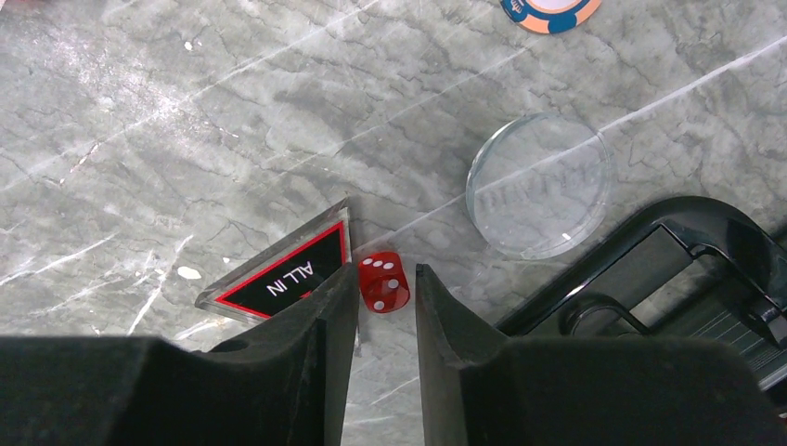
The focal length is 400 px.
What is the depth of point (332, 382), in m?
0.096
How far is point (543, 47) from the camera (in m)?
0.138
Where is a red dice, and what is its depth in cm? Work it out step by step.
Location: (380, 271)
Edge pixels: (375, 254), (390, 311)
Apparent size = √((390 - 375)² + (311 - 254)²) = 59 px
Actual size ≈ 2.5 cm
Distance from the camera = focal length × actual size / apparent size = 400 × 2.5 / 59 = 16.9 cm
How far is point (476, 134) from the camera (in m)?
0.148
